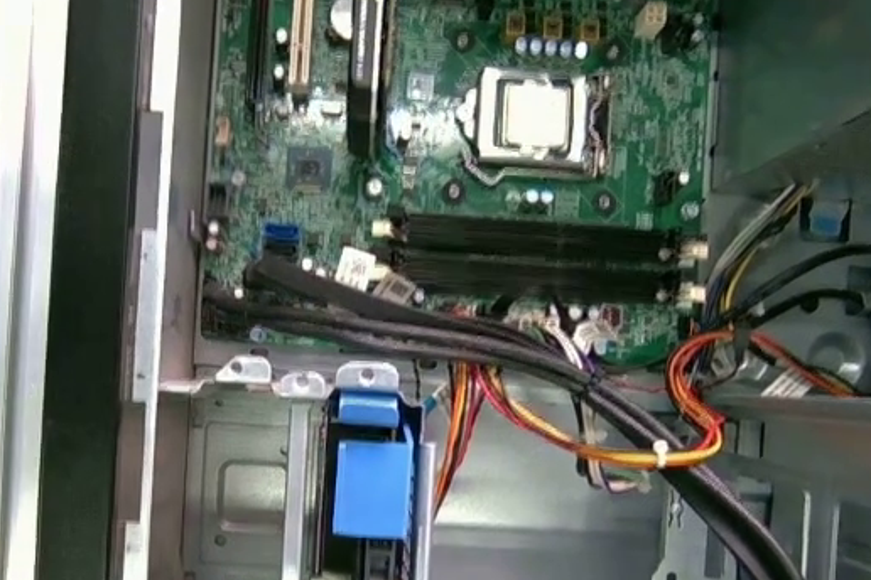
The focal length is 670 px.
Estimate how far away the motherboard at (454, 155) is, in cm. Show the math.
Physical span: about 24.7 cm
Endpoints: (210, 143), (705, 169)
Span in the image = sqrt((705 - 210)^2 + (169 - 143)^2) = 496 px
Depth = focal length * physical span / span in the image = 670 * 24.7 / 496 = 33.4 cm
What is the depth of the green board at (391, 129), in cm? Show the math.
Physical span: about 24.2 cm
Endpoints: (218, 129), (704, 129)
Span in the image = 704 - 218 = 486 px
Depth = focal length * physical span / span in the image = 670 * 24.2 / 486 = 33.4 cm
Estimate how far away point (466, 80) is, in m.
0.329
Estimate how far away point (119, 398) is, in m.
0.169
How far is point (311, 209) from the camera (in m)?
0.326
